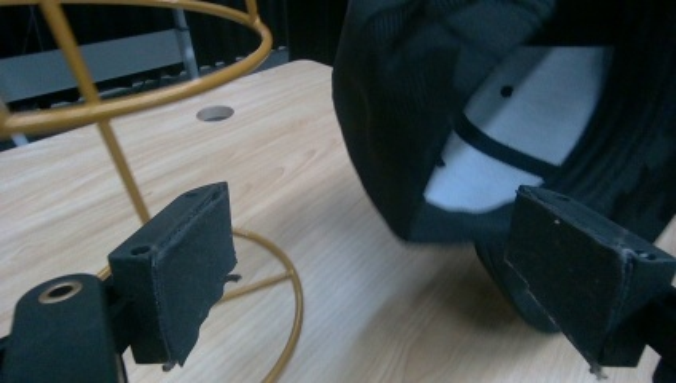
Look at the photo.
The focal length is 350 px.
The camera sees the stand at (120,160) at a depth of 0.161 metres.
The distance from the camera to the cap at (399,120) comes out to 0.125 metres.
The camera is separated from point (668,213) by 0.196 metres.
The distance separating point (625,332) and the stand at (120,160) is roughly 0.188 metres.
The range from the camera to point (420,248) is 0.286 metres.
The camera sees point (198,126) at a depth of 0.439 metres.
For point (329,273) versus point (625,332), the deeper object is point (329,273).
